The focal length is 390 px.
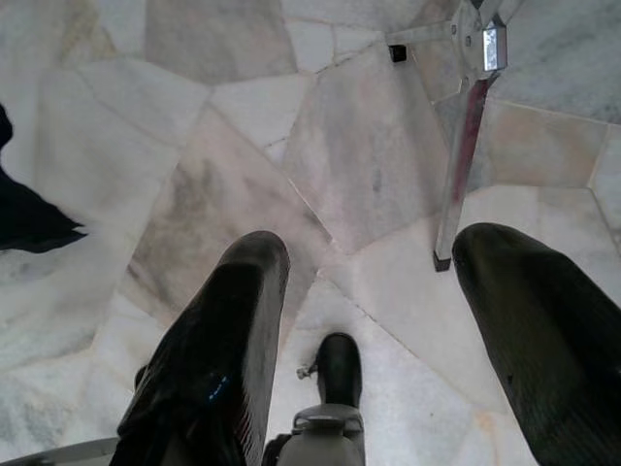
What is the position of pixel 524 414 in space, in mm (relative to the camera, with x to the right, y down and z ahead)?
(39, 34, 71)

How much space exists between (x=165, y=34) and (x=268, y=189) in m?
0.364

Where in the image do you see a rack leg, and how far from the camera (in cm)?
(461, 165), 47.9 cm

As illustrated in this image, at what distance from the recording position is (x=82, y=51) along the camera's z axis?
31.41 inches

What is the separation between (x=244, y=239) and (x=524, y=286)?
6.1 cm

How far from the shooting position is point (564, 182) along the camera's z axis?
0.659 m

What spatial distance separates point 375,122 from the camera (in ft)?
2.243

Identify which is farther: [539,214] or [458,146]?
[539,214]

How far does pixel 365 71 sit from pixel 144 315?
1.901 feet

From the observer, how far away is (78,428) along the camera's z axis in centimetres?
68.3

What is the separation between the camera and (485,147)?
26.39 inches

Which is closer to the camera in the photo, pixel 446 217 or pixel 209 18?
pixel 446 217

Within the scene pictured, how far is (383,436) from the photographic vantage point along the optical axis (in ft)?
2.105

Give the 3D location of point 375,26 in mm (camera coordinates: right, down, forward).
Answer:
(113, -356, 696)

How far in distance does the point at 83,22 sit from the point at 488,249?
97.7 centimetres

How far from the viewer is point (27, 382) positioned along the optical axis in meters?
0.696

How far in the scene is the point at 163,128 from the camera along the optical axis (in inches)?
28.33
